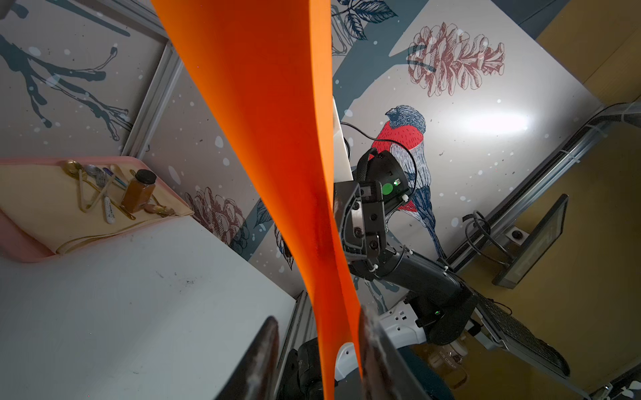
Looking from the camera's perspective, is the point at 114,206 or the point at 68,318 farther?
the point at 114,206

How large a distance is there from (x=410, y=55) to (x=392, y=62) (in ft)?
0.157

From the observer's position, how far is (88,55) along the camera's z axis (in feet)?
1.742

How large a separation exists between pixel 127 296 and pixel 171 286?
84 millimetres

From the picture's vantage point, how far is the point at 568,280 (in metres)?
0.717

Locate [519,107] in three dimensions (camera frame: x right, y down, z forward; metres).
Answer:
(0.529, -0.217, 0.590)

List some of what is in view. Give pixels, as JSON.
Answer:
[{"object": "pink tray", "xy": [20, 247]}]

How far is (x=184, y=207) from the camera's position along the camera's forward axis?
2.337 ft

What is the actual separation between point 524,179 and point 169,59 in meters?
1.071

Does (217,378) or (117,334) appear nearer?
(117,334)

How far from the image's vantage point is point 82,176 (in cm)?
57.4

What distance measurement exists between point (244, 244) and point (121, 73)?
58.3 centimetres

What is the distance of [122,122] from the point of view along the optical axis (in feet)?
2.302

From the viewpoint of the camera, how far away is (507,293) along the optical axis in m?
0.753

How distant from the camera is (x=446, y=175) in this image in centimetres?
65.6

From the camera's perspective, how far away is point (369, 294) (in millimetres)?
783

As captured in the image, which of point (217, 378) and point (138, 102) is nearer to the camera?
point (217, 378)

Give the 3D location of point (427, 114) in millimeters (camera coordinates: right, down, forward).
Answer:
(301, -211, 627)
